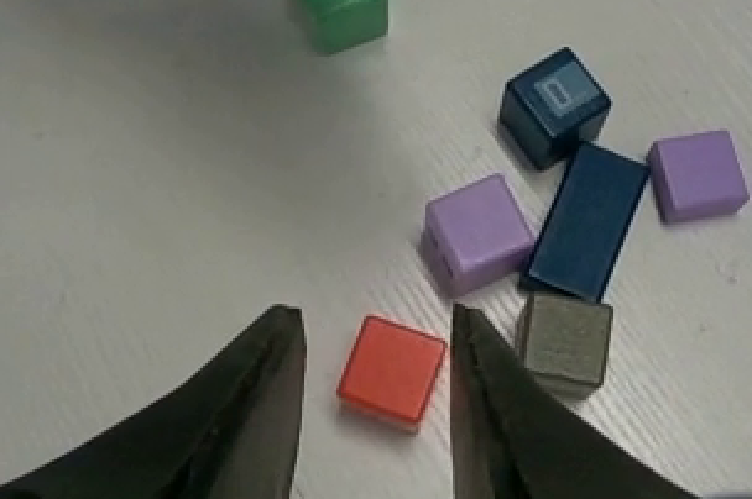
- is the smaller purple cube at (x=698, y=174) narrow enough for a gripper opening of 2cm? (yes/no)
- No
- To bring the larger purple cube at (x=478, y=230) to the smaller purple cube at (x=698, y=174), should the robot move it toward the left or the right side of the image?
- Right
